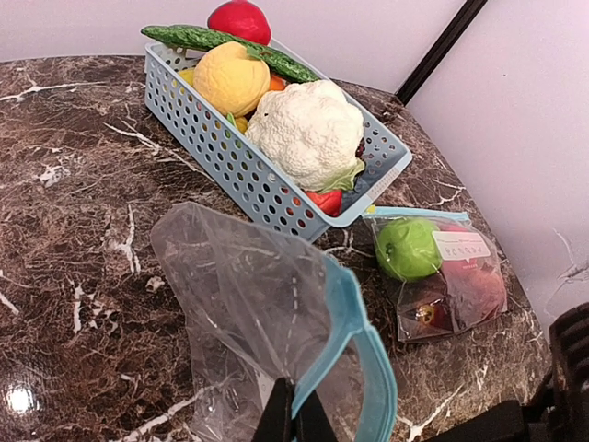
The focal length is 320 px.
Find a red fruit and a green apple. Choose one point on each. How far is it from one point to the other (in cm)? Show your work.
Red fruit: pixel (237, 17), depth ~ 30.7 cm
Green apple: pixel (408, 255), depth ~ 30.5 cm
Gap across the image ~ 32.2 cm
Depth gap = 30.7 - 30.5 = 0.2 cm
Distance = sqrt(gap across the image**2 + depth gap**2) = sqrt(32.2**2 + 0.2**2) = 32.2 cm
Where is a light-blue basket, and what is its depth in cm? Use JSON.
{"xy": [274, 203], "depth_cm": 28.2}
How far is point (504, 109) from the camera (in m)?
0.550
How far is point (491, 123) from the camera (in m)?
0.585
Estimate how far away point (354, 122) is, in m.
0.255
